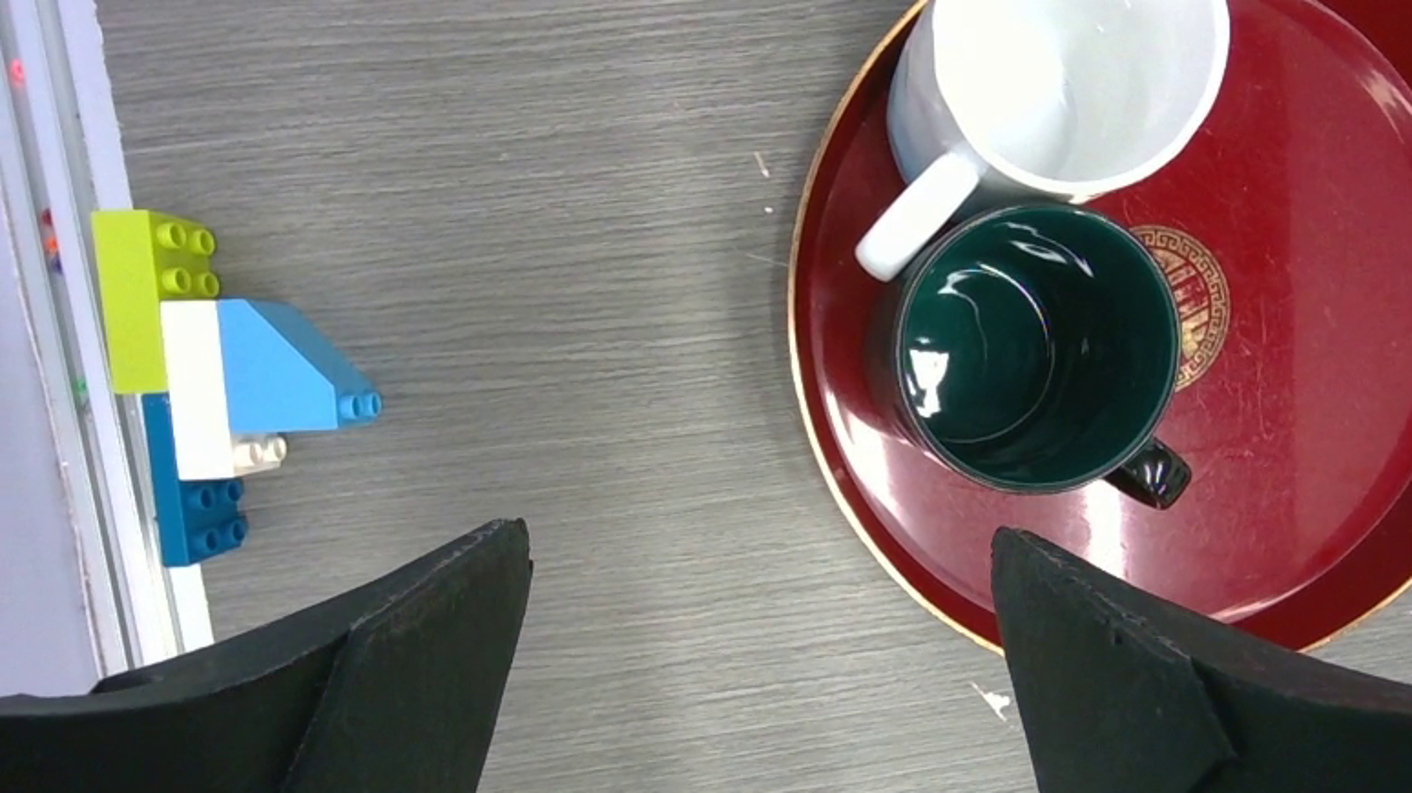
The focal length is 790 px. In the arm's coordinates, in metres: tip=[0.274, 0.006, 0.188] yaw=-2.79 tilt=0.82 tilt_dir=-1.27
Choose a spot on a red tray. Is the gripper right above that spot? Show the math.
Red tray: pixel (1349, 365)
Going straight down, the gripper lands at: (741, 463)
Offset right in the picture ≈ 0.257 m
Offset up in the picture ≈ 0.040 m
Picture right, in the arm's axes = (cos(yaw), sin(yaw)) = (cos(-2.79), sin(-2.79)) = (-0.939, -0.344)
Picture up, in the arm's axes = (-sin(yaw), cos(yaw)) = (0.344, -0.939)
Move = offset right * picture right + offset up * picture up = 0.257 * (-0.939, -0.344) + 0.040 * (0.344, -0.939) = (-0.228, -0.126) m
Goal = tip + move = (0.274, 0.006) + (-0.228, -0.126) = (0.046, -0.120) m
Length of the move = sqrt((-0.228)^2 + (-0.126)^2) = 0.260 m
Lined up (within 0.02 m)? 0.260 >= 0.02, so no
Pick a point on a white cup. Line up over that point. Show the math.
White cup: pixel (1057, 92)
Going straight down, the gripper lands at: (741, 463)
Offset right in the picture ≈ 0.122 m
Offset up in the picture ≈ 0.145 m
Picture right, in the arm's axes = (cos(yaw), sin(yaw)) = (cos(-2.79), sin(-2.79)) = (-0.939, -0.344)
Picture up, in the arm's axes = (-sin(yaw), cos(yaw)) = (0.344, -0.939)
Move = offset right * picture right + offset up * picture up = 0.122 * (-0.939, -0.344) + 0.145 * (0.344, -0.939) = (-0.065, -0.178) m
Goal = tip + move = (0.274, 0.006) + (-0.065, -0.178) = (0.209, -0.172) m
Length of the move = sqrt((-0.065)^2 + (-0.178)^2) = 0.189 m
Lined up already (within 0.02 m)? 0.189 >= 0.02, so no
